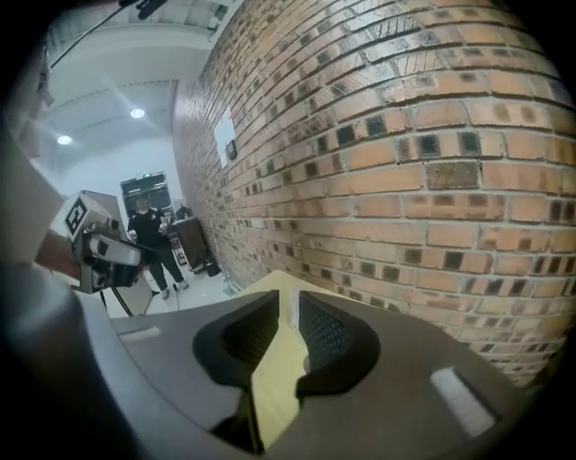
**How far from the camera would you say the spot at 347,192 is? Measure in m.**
About 0.33 meters

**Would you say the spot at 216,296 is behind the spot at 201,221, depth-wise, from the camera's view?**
Nope

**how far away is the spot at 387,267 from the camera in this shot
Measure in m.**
About 0.31 meters

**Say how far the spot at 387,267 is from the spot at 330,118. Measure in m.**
About 0.42 meters

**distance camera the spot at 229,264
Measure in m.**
About 1.54 meters

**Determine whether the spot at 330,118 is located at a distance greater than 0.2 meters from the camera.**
Yep

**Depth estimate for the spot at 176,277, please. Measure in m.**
About 1.82 meters

